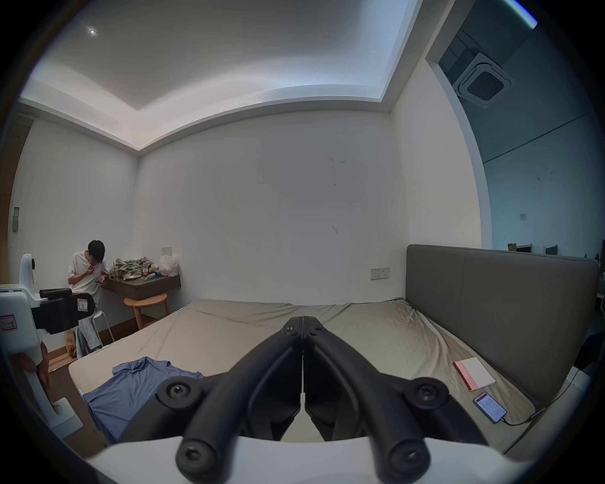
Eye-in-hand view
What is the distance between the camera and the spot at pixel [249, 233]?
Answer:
155 centimetres
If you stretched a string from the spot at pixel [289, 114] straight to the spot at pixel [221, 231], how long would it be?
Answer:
135 centimetres
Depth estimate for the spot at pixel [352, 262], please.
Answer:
148 centimetres
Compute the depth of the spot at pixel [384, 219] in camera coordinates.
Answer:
145 centimetres
